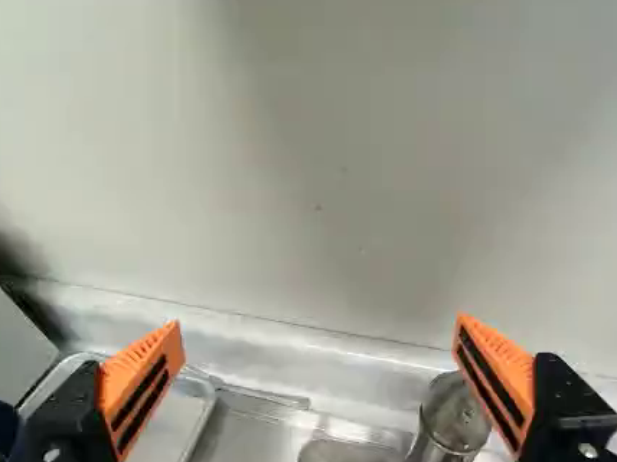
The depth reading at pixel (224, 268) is 37.2 centimetres.
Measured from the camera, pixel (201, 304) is 42.6 centimetres away.
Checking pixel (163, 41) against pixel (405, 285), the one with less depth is pixel (163, 41).
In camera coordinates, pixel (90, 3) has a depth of 23.8 centimetres.
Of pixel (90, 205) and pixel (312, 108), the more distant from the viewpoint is pixel (90, 205).
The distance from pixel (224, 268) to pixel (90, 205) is 15.3 centimetres.
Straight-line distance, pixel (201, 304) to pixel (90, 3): 30.8 centimetres.
